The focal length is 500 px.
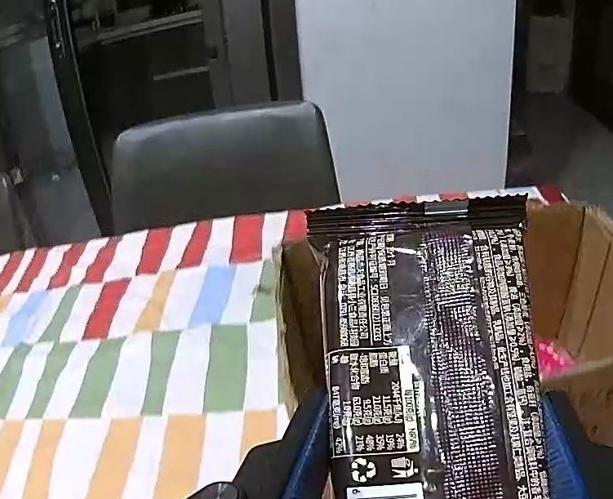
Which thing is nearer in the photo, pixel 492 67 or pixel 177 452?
pixel 177 452

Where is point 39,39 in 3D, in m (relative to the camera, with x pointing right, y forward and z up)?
(-0.911, 1.373, 0.667)

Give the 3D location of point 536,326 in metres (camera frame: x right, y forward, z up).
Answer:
(0.193, 0.390, -0.065)

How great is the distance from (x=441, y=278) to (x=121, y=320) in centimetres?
50.0

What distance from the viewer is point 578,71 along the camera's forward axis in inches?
115.81

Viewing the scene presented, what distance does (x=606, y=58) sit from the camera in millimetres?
2553

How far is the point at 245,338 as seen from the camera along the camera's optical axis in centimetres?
49.0

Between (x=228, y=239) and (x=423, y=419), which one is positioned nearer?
(x=423, y=419)

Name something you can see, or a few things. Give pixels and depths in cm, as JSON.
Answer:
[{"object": "dark chocolate bar", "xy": [450, 447], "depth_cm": 9.9}]

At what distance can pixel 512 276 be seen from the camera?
0.11 m

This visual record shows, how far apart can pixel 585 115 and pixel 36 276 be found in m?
3.21

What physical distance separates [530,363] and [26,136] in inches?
73.57

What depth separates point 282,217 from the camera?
67.4 cm

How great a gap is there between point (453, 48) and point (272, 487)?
53.94 inches

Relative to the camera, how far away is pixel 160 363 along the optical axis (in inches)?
18.79

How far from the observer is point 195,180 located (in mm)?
781

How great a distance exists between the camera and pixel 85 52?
312.2cm

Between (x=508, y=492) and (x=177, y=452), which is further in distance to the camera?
(x=177, y=452)
